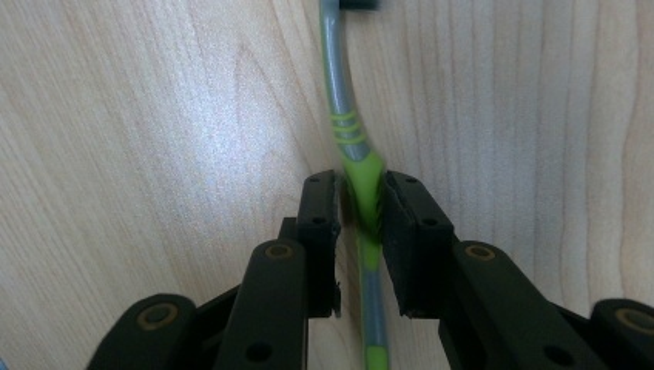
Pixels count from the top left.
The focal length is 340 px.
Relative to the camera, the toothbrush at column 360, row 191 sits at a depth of 8.7 centimeters.
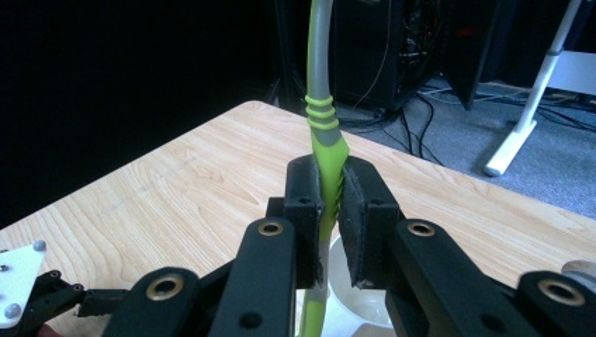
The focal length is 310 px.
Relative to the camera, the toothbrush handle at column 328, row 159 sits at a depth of 9.8 centimeters.
